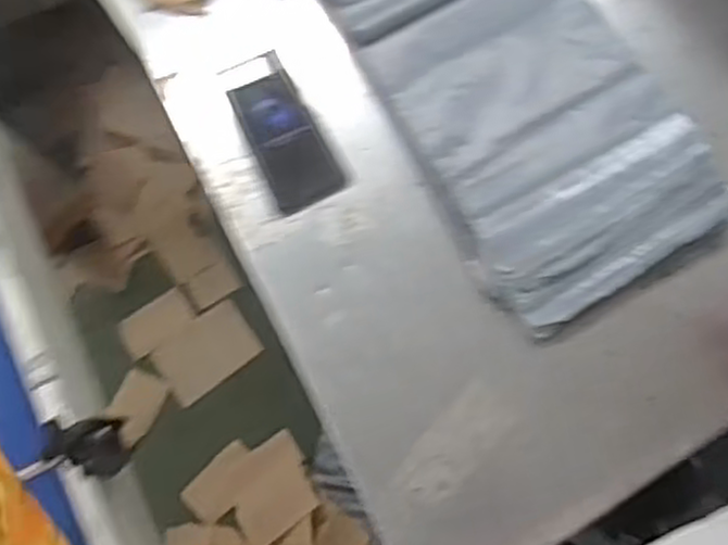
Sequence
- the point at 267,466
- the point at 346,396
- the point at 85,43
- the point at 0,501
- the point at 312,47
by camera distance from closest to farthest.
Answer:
the point at 0,501
the point at 346,396
the point at 312,47
the point at 267,466
the point at 85,43

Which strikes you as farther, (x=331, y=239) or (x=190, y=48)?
(x=190, y=48)

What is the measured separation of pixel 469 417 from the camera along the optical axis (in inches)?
27.65

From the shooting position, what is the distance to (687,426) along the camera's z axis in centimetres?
67.3

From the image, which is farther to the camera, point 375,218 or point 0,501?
point 375,218

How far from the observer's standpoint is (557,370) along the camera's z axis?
0.69 meters

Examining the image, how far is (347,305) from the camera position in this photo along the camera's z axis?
0.73m

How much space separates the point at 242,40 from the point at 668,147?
0.46 m

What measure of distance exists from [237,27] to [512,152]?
1.131ft

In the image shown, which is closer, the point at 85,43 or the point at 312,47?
the point at 312,47

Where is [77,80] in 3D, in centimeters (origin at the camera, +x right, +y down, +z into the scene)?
(-56.5, -39.3, 165.0)

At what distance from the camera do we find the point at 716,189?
67.9cm

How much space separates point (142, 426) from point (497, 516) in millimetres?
1016

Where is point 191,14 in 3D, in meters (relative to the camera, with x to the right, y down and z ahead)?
(-0.181, -0.277, 0.846)

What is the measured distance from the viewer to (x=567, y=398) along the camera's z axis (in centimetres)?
68.9

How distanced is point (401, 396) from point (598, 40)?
385 millimetres

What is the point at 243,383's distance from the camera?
5.297 feet

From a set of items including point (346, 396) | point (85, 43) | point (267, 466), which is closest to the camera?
point (346, 396)

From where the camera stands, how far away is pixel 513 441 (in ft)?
2.28

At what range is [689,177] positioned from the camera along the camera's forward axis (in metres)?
0.68

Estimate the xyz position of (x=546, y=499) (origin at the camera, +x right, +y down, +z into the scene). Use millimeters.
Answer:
(157, 190, 688)

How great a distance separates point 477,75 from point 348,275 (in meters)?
0.23

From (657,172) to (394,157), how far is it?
25.4 cm
